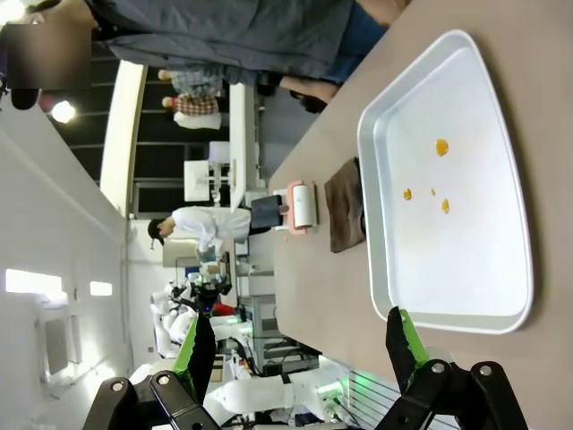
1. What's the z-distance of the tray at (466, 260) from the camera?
0.36m.
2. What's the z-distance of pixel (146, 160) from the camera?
6.43m.
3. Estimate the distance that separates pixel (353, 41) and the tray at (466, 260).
0.58m.
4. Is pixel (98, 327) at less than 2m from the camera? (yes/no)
No.
